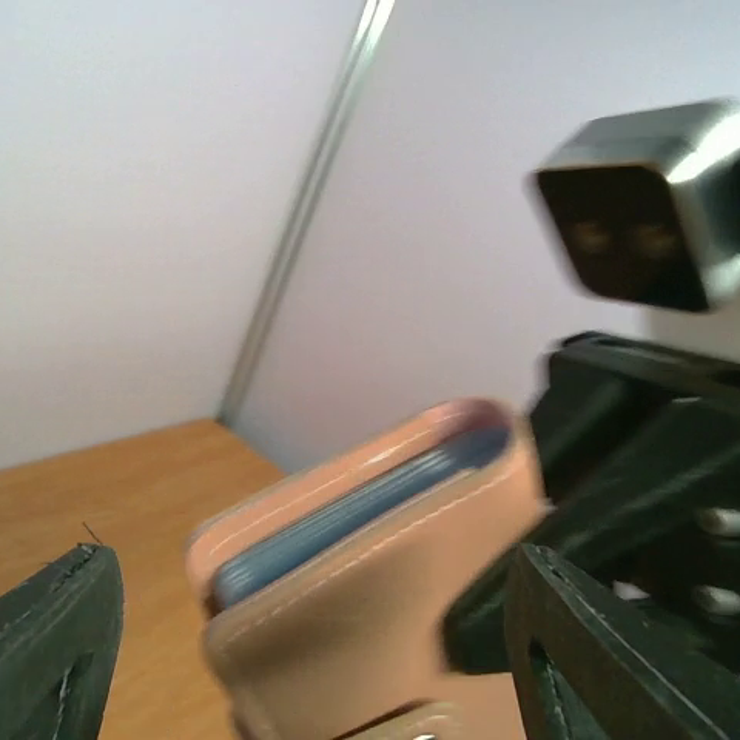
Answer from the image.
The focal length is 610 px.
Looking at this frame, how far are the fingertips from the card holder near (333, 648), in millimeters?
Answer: I'd put it at 24 mm.
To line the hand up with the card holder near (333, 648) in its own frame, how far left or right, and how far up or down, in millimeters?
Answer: Move the gripper 4 mm right and 23 mm down.
